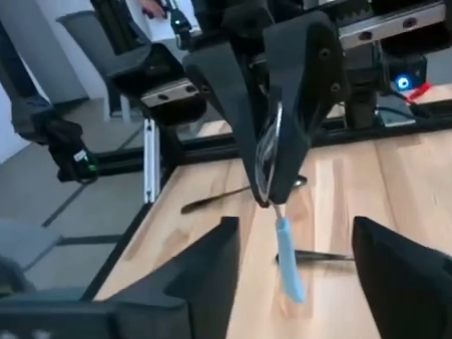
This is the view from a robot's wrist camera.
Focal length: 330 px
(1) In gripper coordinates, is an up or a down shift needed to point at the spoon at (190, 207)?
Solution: down
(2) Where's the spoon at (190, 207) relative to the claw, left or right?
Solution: left
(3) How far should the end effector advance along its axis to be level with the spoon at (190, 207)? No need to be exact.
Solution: 0.37 m
